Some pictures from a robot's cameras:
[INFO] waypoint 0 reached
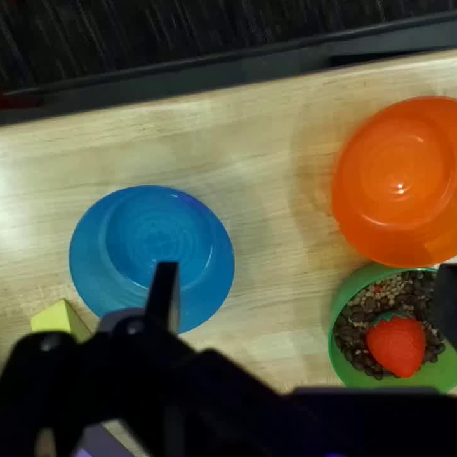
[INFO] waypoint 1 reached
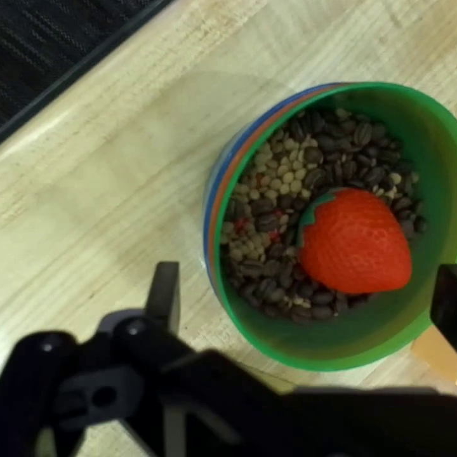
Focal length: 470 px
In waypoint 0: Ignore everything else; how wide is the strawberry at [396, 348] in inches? 1.7 inches
